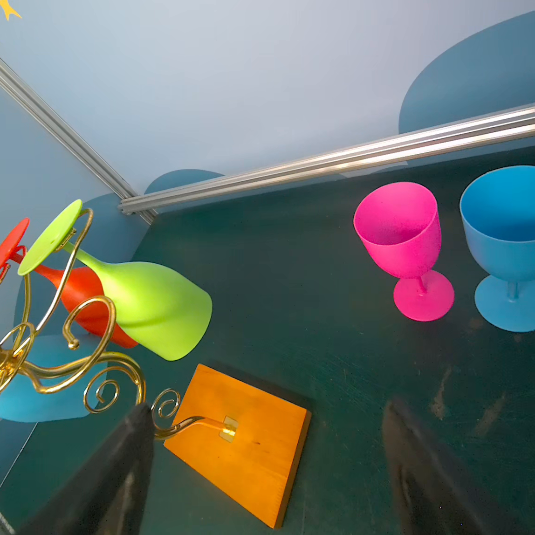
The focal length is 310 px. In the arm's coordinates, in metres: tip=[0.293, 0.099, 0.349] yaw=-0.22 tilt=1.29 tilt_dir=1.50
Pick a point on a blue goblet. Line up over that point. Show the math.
Blue goblet: pixel (521, 204)
Spot straight below the gripper: (426, 522)
Error right in the picture ≈ 0.183 m
Error up in the picture ≈ 0.206 m
Picture right, in the arm's axes = (cos(yaw), sin(yaw)) = (cos(-0.22), sin(-0.22)) = (0.976, -0.218)
Picture up, in the arm's axes = (-sin(yaw), cos(yaw)) = (0.218, 0.976)
Move = error right · picture right + error up · picture up = 0.183 · (0.976, -0.218) + 0.206 · (0.218, 0.976) = (0.224, 0.161) m
Goal = tip + move = (0.293, 0.099) + (0.224, 0.161) = (0.517, 0.260) m
Distance to move = √(0.224² + 0.161²) = 0.276 m
Lined up before the move (within 0.02 m)? 0.276 ≥ 0.02, so no
